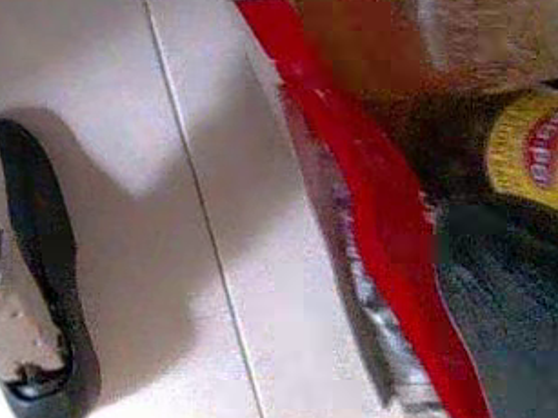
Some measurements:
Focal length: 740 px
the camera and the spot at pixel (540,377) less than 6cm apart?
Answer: Nope.
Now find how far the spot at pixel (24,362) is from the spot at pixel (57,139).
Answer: They're about 169mm apart.
